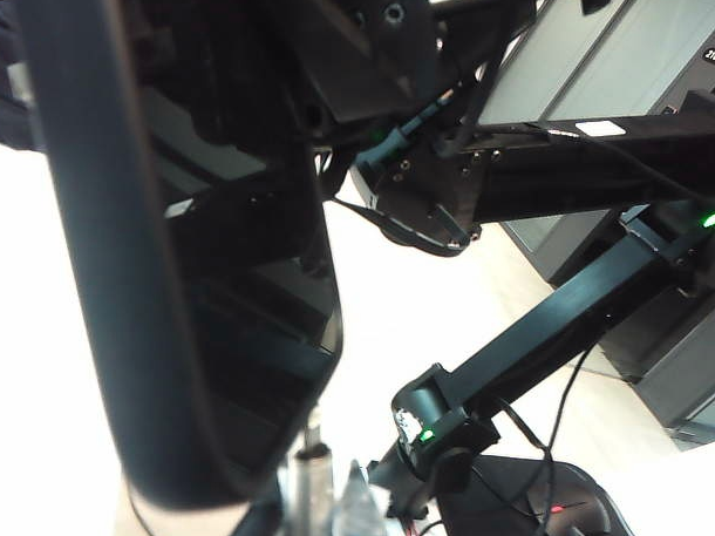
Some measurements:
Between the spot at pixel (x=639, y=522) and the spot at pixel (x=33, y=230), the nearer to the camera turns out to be the spot at pixel (x=33, y=230).
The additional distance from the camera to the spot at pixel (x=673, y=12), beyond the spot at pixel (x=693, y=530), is 2469mm.
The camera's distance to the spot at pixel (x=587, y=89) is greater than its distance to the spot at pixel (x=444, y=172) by 3122mm.
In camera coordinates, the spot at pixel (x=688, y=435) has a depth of 3437mm.
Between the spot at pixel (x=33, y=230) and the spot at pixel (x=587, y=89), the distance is 3596mm.
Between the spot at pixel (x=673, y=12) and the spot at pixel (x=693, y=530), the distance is 3429mm.
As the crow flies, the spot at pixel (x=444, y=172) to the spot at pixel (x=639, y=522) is 641mm.
